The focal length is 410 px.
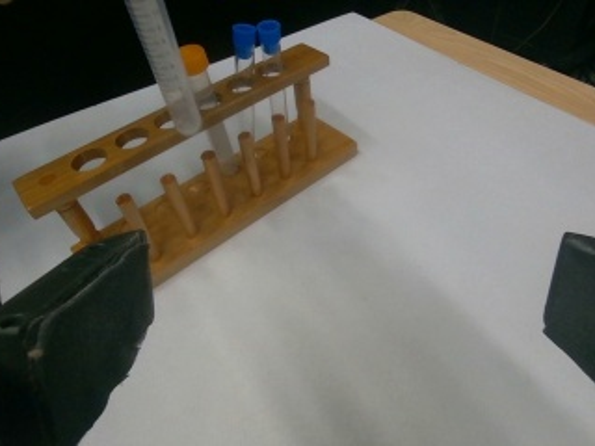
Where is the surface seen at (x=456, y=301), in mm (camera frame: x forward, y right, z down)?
(261, 104, 52)

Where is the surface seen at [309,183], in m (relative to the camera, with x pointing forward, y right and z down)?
(0.345, 0.011, -0.034)

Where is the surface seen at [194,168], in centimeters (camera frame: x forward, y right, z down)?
(37.9, -9.6, -5.1)

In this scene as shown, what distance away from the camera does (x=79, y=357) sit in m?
0.064

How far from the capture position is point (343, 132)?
1.293 ft

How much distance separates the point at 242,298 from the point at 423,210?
0.507 feet

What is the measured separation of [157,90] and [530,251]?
1.398 feet

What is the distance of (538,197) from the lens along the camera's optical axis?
0.314 metres

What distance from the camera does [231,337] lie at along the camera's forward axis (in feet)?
0.854

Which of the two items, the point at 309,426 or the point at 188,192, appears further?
the point at 188,192

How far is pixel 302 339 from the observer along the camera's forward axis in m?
0.255

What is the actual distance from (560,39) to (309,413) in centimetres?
159.6

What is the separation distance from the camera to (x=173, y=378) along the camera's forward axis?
0.807ft

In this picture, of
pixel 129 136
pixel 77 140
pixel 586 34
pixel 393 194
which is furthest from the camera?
pixel 586 34

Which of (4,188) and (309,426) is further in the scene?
(4,188)

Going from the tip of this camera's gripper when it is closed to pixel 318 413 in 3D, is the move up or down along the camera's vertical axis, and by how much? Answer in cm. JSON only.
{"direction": "down", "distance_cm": 10.0}

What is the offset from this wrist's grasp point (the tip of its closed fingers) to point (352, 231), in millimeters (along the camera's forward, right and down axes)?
(197, 31, 0)

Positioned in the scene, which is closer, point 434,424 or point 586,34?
point 434,424

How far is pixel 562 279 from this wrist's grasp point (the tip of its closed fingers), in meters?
0.053

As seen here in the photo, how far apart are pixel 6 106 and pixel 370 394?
0.994 metres

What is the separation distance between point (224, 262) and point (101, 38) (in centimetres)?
78.1

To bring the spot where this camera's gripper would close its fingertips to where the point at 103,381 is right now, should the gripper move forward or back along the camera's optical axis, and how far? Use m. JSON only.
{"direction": "back", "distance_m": 0.042}

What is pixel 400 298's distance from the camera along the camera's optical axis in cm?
26.7

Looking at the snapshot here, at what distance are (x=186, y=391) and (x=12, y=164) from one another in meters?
0.319

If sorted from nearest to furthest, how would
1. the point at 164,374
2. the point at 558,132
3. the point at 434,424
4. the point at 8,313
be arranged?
the point at 8,313, the point at 434,424, the point at 164,374, the point at 558,132

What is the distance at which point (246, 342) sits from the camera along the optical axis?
0.842ft

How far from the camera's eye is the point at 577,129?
0.365m
